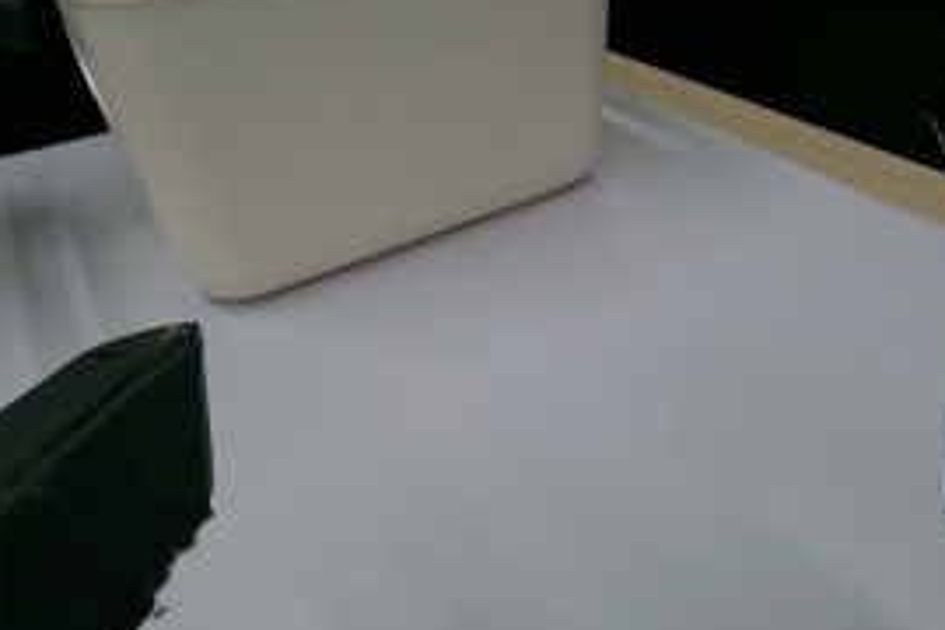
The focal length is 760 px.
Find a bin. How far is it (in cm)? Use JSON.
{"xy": [341, 82], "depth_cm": 32.9}
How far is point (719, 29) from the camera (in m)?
1.325
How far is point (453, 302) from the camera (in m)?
0.364
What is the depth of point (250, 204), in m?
0.336
